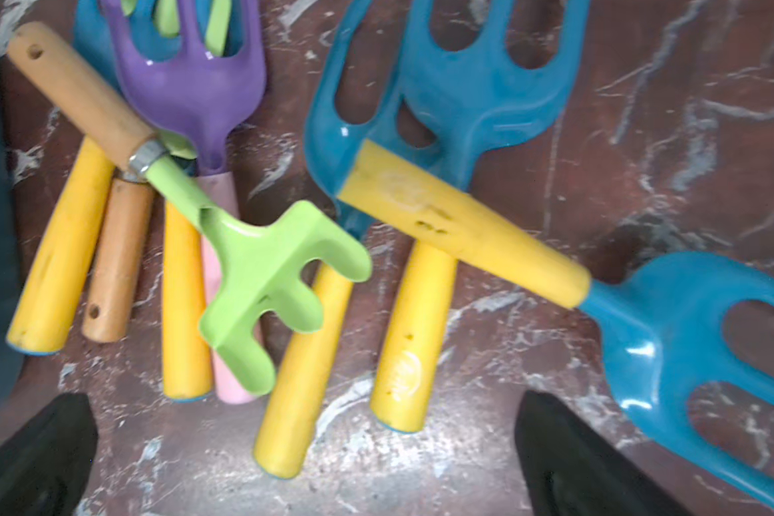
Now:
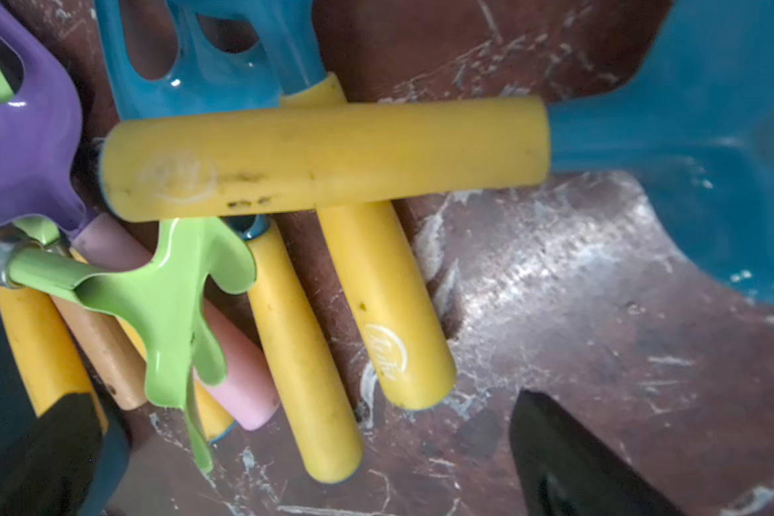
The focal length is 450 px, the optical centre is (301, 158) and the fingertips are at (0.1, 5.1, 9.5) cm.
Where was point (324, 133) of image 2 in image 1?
[492, 220]
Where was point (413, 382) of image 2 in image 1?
[408, 408]
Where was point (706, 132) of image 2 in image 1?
[647, 324]
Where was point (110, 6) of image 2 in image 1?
[336, 62]
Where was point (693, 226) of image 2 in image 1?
[618, 366]
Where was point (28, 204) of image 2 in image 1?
[187, 129]
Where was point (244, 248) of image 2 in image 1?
[363, 254]
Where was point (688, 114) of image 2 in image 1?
[639, 310]
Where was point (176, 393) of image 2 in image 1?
[217, 333]
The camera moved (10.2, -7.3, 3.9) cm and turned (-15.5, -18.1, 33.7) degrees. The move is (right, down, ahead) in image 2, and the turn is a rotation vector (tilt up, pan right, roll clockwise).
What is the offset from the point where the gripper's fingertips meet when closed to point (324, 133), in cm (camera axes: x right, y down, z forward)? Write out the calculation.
In image 1: (492, 220)
Lens distortion: small
Corrected for the turn = (492, 220) rotated by (15.5, 18.1, -33.7) degrees = (661, -93)
Disparity in x = 661 - 324 = 337 px
Pixels from centre = 661 - 301 = 360 px
Depth = (focal length * move right - pixels from centre * move ahead) / disparity = (450 * 10.2 - 360 * 3.9) / 337 = (4590 - 1404) / 337 = 3186 / 337 = 9.5 cm
Right of the camera = (x - centre x) * depth / focal length = (324 - 301) * 9.5 / 450 = 0.5 cm
Down from the camera = (y - centre y) * depth / focal length = (133 - 158) * 9.5 / 450 = -0.5 cm
From the fingertips = (right, down, depth) - fingertips = (0.5, -0.5, 9.5) - (0.1, 5.1, 9.5) = (0.4, -5.6, 0.0) cm
Between the fingers? no
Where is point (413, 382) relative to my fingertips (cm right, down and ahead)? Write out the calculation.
In image 1: (408, 408)
Lens distortion: small
Corrected for the turn = (408, 408) rotated by (15.5, 18.1, -33.7) degrees = (655, 153)
Disparity in x = 655 - 413 = 242 px
Pixels from centre = 655 - 301 = 354 px
Depth = (focal length * move right - pixels from centre * move ahead) / disparity = (450 * 10.2 - 354 * 3.9) / 242 = (4590 - 1380.6) / 242 = 3209.4 / 242 = 13.3 cm
Right of the camera ≈ 3.3 cm
Down from the camera ≈ 6.2 cm
From the fingertips = (right, down, depth) - fingertips = (3.3, 6.2, 13.3) - (0.1, 5.1, 9.5) = (3.2, 1.1, 3.8) cm
Between the fingers? no
